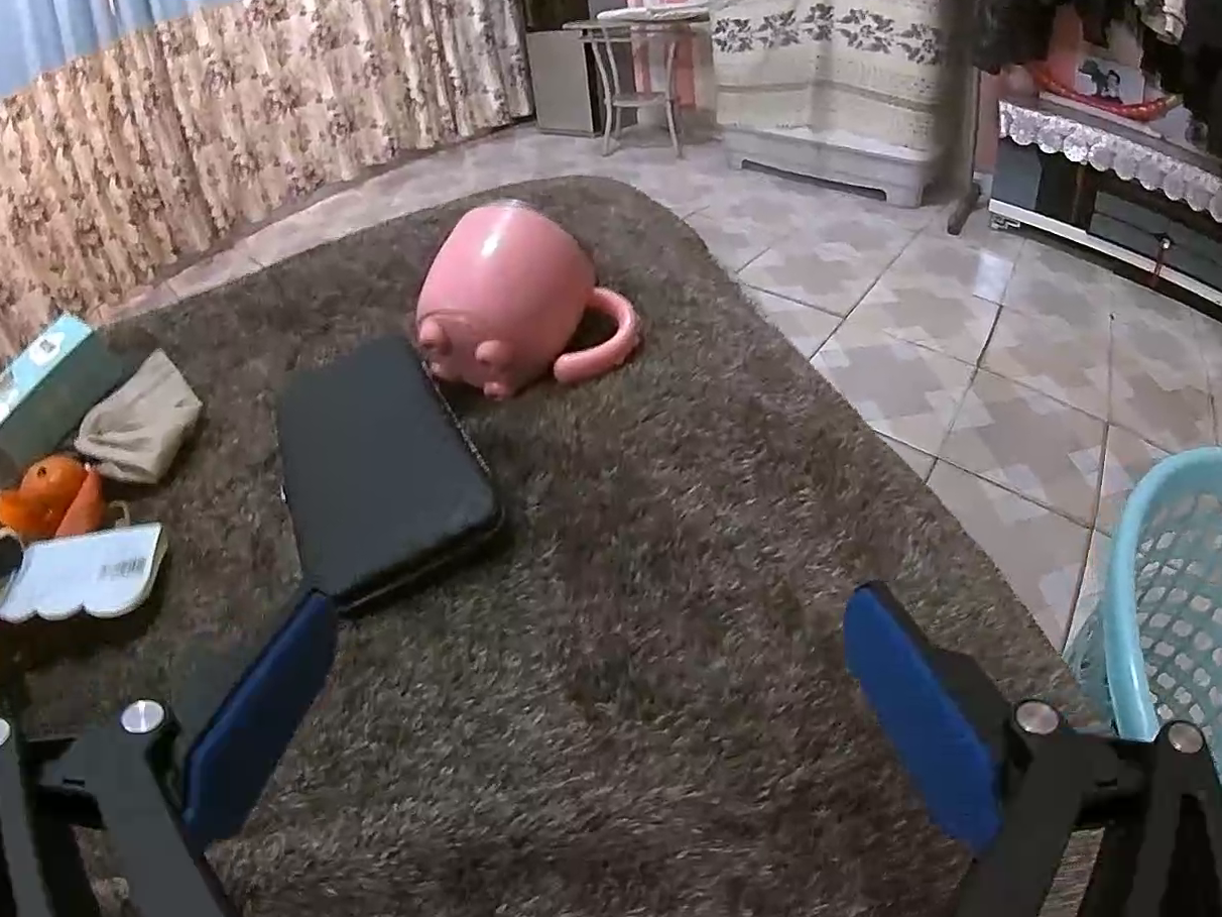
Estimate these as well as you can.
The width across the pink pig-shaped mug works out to 9.1 cm.
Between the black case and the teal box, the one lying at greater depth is the teal box.
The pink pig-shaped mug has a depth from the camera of 26.7 cm.
